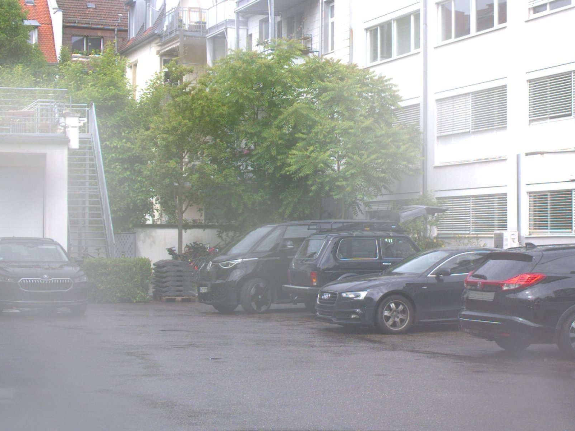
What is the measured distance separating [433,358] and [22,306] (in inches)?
395

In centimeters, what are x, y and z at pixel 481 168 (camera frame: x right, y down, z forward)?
(579, -140, 3682)

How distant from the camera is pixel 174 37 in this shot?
59.7 metres

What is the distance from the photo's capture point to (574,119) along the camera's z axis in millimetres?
32541

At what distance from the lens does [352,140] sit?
1445 inches

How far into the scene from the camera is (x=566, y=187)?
1286 inches

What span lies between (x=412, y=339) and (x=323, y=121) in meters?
18.9

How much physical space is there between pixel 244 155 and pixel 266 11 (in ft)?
38.2

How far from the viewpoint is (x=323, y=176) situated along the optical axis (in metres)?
35.6

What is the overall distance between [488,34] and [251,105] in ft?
24.7

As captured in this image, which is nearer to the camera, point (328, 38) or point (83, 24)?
point (328, 38)

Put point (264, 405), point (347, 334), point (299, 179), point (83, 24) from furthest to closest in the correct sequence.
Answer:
1. point (83, 24)
2. point (299, 179)
3. point (347, 334)
4. point (264, 405)

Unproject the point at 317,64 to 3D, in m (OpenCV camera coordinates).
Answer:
(1.14, -5.71, 46.72)

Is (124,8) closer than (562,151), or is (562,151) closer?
(562,151)

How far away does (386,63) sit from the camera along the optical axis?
43.2 metres

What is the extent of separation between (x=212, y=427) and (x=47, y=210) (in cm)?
2137

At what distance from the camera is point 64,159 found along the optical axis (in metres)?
29.8

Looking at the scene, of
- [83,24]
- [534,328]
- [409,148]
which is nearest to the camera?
[534,328]

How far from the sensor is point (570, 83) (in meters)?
34.5

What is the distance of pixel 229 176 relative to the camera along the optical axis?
1460 inches

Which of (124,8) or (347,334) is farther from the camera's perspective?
(124,8)

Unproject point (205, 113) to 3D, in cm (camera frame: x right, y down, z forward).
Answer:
(-246, -304, 3702)

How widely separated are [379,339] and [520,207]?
16206 mm
